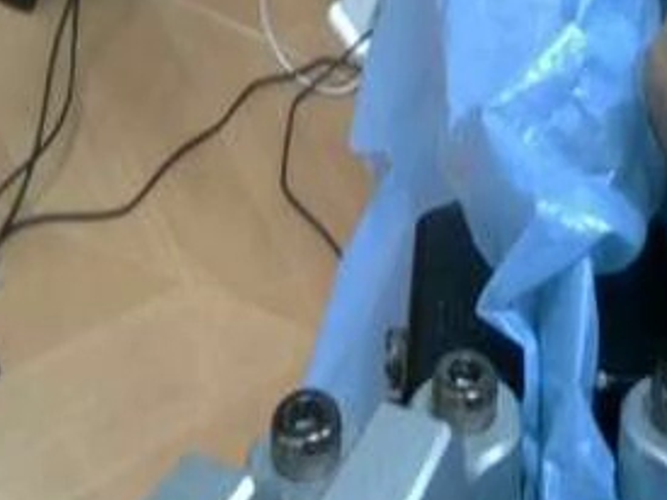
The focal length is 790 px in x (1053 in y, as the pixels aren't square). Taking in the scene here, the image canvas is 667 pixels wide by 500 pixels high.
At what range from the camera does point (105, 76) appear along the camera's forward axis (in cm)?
123.5

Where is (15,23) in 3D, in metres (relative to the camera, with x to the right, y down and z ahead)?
(-0.459, -0.253, 1.237)

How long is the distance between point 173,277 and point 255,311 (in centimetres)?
11.4

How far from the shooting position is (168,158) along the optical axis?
3.937 ft

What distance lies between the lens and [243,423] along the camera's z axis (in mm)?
1044

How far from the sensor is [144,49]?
128.0 centimetres

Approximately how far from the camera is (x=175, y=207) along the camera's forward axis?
1.166 meters

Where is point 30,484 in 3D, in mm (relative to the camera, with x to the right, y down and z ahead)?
(-328, 193, 951)

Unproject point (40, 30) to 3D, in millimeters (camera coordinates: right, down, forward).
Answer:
(-427, -247, 1244)

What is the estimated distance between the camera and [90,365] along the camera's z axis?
1.030 m

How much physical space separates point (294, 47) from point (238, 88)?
0.134 metres

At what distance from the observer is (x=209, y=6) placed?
1.366 metres

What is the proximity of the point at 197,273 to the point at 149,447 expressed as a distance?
20.1cm

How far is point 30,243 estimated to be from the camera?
1.083 m

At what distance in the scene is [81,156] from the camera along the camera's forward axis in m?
1.163
